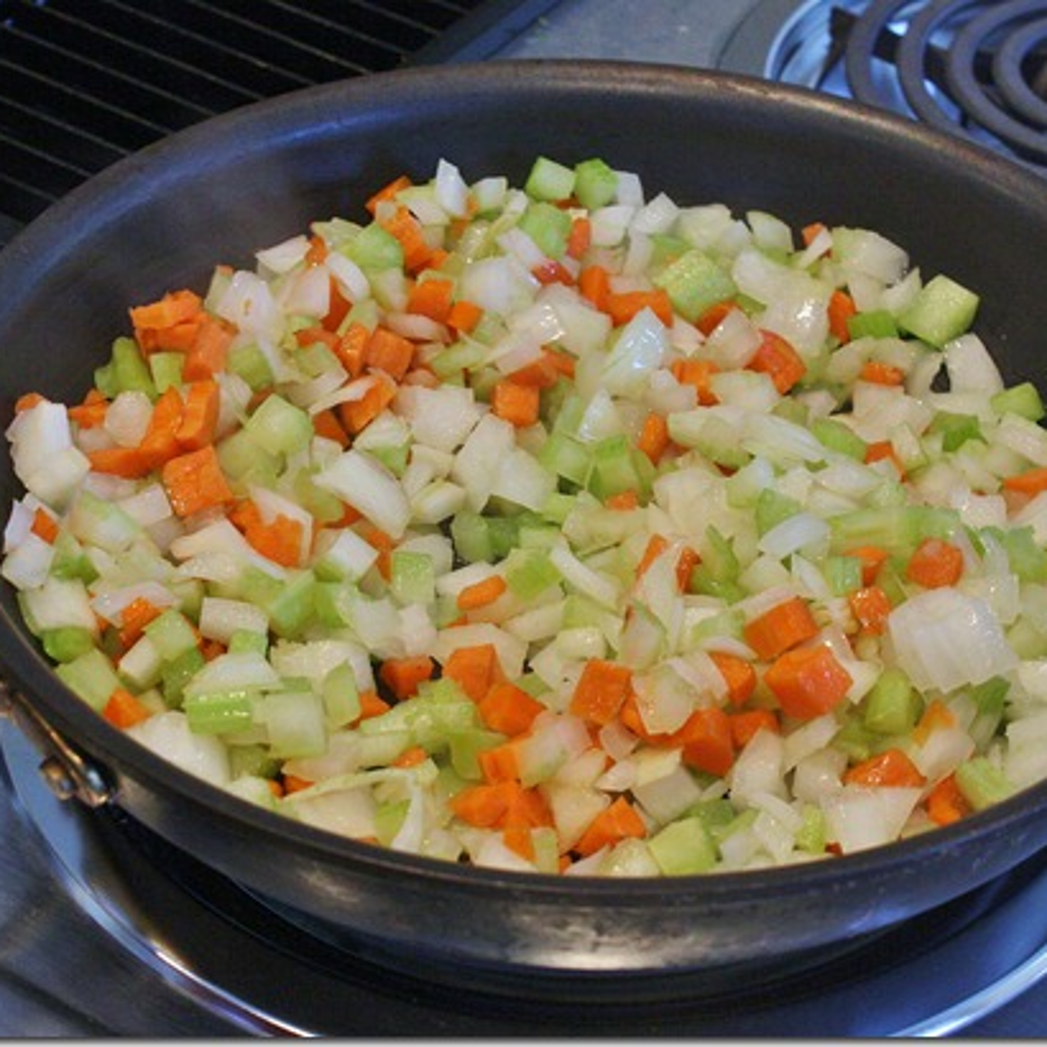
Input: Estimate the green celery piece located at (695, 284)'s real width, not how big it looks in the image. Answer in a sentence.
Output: I'd estimate 1.7 centimeters.
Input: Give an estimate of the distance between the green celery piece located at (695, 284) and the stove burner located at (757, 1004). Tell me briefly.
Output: 19.6 centimeters or so.
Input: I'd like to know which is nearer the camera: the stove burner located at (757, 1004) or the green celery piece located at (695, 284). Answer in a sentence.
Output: The stove burner is nearer.
